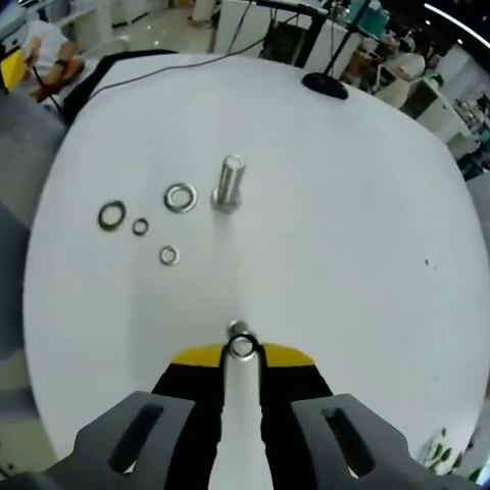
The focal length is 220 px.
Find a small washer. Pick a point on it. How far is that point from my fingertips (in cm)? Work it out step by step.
Where the fingertips would meet: at (242, 348), depth ≈ 12.5 cm
Small washer: at (180, 188), depth ≈ 22.2 cm
Forward = object depth − fingertip depth = 22.2 − 12.5 = 9.7 cm
Right of the fingertips ≈ -6.4 cm
Down from the fingertips ≈ -12.8 cm
Total distance = √(forward² + right² + down²) = √(9.7² + (-6.4)² + (-12.8)²) = 17.3 cm
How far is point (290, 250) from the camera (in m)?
0.223
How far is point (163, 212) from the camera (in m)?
0.213
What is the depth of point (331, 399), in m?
0.059
